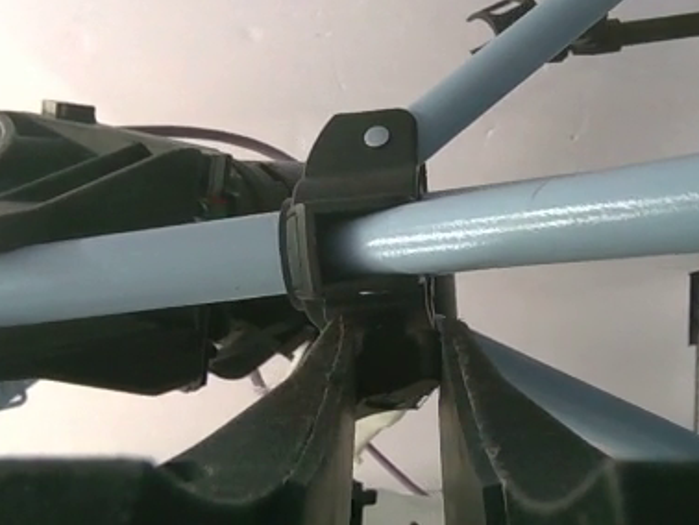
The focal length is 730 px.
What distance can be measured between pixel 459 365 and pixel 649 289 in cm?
72.1

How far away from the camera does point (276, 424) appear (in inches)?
3.57

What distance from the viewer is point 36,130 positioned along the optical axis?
0.25 meters

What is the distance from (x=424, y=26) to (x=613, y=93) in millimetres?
190

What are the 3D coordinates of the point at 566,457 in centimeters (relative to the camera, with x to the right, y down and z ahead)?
(2.3, 2.1, 7.6)

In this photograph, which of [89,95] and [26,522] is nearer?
[26,522]

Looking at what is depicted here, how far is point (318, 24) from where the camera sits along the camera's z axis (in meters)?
0.67

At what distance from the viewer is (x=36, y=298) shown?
171mm

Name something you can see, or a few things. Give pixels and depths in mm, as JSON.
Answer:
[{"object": "black collar", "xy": [363, 187], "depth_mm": 149}]

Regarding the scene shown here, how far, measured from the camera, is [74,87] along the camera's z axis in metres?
0.71

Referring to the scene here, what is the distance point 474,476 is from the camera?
0.07 meters

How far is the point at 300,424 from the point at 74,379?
0.13 meters

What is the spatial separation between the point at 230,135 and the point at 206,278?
581 mm

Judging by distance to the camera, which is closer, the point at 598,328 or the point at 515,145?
the point at 515,145

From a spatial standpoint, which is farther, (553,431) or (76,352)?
(76,352)

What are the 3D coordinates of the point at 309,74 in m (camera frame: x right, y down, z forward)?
(-0.037, -0.178, 0.688)

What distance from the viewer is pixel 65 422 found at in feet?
2.98

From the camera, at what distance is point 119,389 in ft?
0.69
